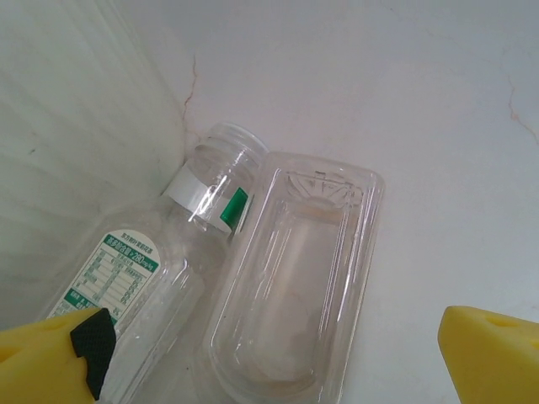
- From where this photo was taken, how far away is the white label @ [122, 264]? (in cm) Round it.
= 13
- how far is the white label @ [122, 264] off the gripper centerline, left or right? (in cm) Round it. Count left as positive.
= 6
